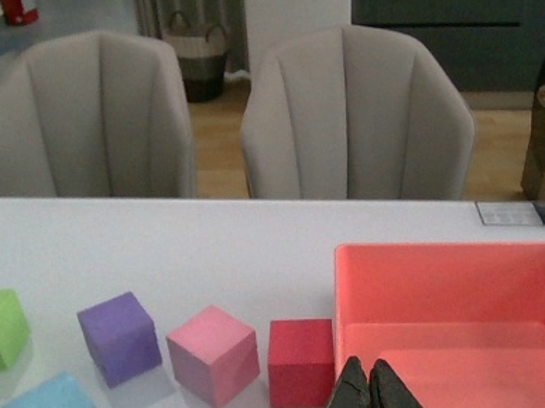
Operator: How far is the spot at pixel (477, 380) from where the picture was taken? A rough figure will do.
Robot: 21 inches.
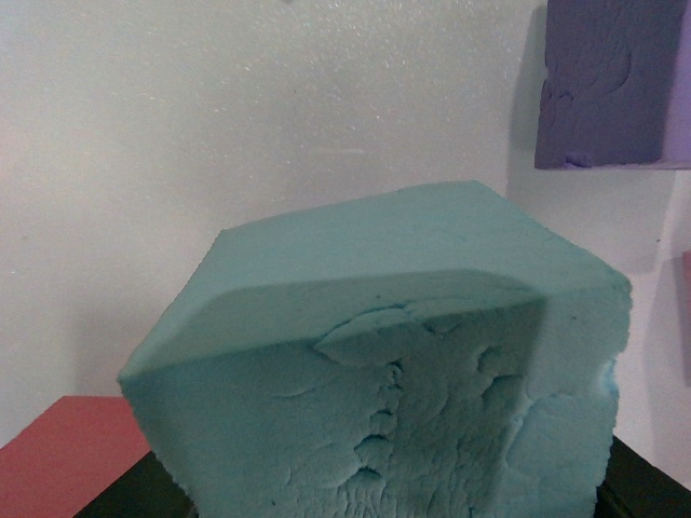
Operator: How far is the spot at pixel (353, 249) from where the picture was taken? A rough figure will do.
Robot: 3 inches.
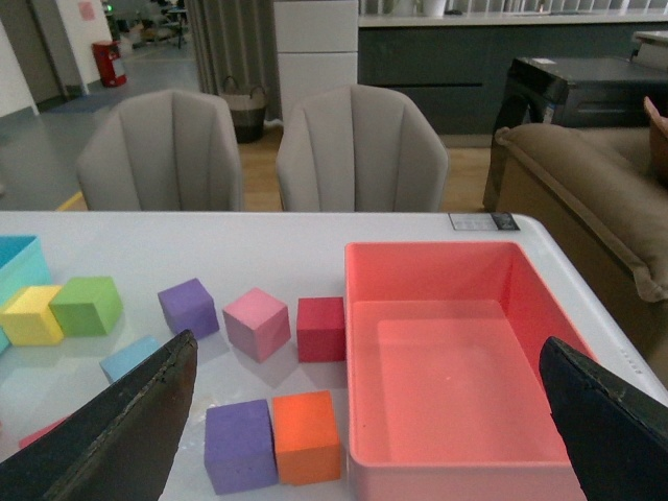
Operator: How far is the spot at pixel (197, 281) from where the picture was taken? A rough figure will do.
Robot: 23 inches.
